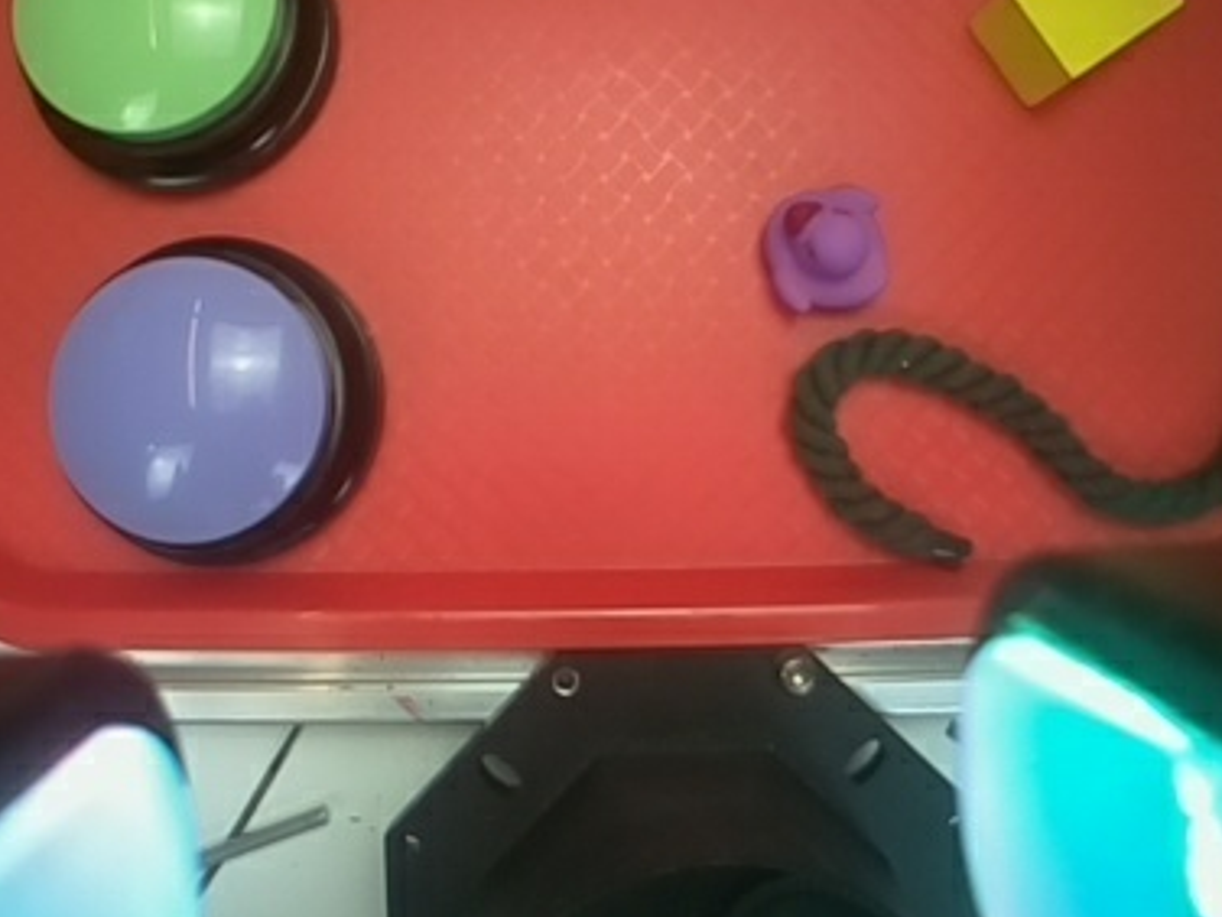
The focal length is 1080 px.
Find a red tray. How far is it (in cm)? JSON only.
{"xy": [580, 554], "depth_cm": 28.7}
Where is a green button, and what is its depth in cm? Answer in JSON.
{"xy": [157, 14], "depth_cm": 26.8}
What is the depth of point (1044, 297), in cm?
29.7
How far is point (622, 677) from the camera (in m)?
0.272
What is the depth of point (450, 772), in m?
0.267
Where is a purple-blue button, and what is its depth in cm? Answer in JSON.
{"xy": [203, 401], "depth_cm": 25.2}
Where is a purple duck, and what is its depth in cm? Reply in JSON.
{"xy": [833, 245], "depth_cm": 28.0}
